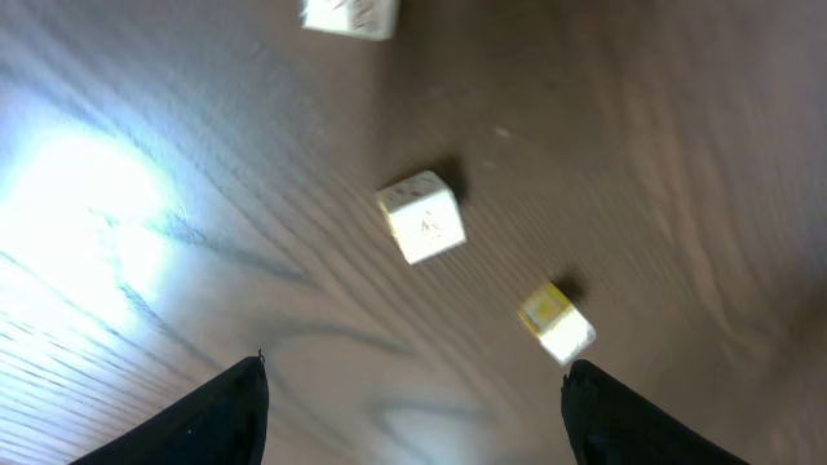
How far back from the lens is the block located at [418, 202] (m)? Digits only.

0.188

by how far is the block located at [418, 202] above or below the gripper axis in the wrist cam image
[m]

up: 0.002

